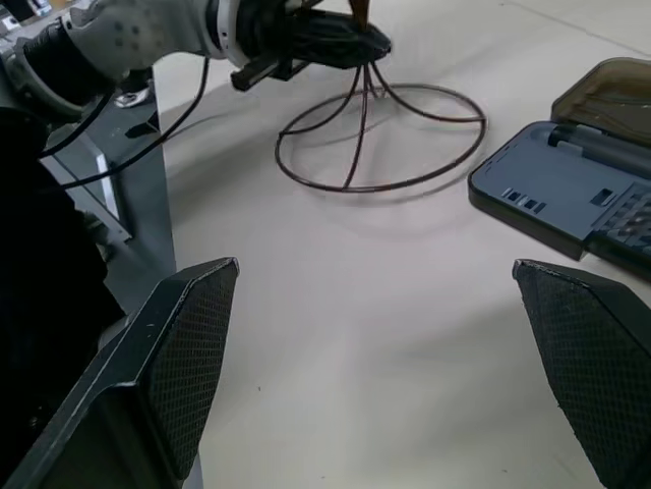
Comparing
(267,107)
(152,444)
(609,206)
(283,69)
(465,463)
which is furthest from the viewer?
(267,107)

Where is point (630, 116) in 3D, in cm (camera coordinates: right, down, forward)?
(20.3, -8.3, 26.0)

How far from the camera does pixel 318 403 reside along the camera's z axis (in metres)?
0.20

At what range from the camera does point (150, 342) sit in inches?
2.45

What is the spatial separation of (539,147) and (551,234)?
7.4 centimetres

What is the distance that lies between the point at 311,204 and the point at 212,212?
8.6 cm

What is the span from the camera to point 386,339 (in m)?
0.21

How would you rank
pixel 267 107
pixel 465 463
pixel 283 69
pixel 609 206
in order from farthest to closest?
1. pixel 267 107
2. pixel 283 69
3. pixel 609 206
4. pixel 465 463

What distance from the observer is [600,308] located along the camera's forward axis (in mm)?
70

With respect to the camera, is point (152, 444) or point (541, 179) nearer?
point (152, 444)

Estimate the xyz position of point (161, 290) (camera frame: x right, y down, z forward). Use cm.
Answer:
(-3.0, 0.9, 7.5)

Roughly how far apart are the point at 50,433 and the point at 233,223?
10.28 inches

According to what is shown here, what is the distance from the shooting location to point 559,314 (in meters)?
0.08

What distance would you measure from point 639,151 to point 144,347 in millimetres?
283

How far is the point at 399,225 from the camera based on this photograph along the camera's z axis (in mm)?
260

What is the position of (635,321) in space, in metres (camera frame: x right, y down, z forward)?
(0.052, 0.013, 0.065)

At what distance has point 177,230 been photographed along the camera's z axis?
0.32m

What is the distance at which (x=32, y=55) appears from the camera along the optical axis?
0.980 feet

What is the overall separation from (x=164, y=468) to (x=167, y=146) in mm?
402

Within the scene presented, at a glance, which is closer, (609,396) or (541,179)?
(609,396)

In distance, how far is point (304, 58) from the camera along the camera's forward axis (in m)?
0.29

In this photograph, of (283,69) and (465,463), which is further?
(283,69)

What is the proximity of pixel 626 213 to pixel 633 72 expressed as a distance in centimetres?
13.7
